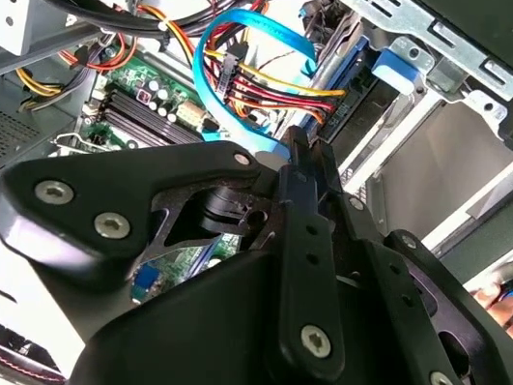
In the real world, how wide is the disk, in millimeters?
11

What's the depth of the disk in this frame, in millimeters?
145

